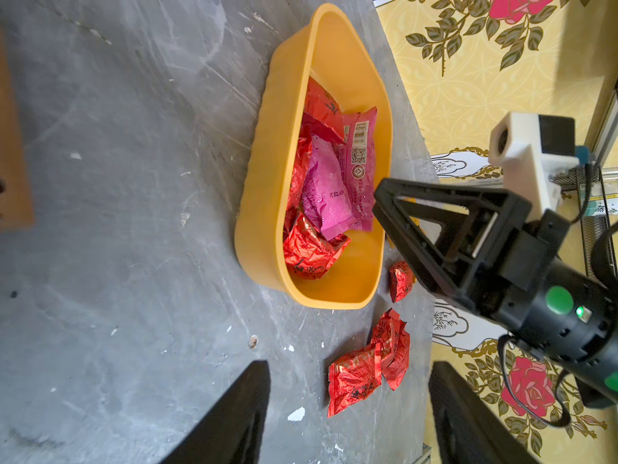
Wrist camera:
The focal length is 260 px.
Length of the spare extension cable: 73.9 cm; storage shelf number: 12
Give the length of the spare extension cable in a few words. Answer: 73.9 cm
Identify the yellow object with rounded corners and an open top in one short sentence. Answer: It is a plastic container.
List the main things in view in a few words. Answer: Bin, wrapped packets, robot arm, gripper fingers, grey tabletop, floral covering
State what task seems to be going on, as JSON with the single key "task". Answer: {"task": "sorting small wrapped packets into or out of a container"}
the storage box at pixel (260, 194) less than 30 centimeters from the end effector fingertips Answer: yes
